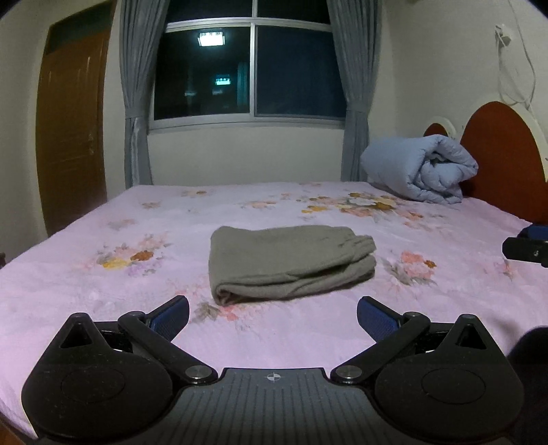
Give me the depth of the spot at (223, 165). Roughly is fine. Maybe 1.87 meters.
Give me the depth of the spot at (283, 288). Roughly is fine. Maybe 0.37 meters.
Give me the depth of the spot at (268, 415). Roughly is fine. Maybe 0.05 meters.
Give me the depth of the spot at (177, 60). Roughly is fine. Maybe 1.59 meters.
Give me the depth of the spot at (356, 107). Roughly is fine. Maybe 1.78 meters.
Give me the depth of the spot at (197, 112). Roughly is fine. Maybe 1.77 meters.
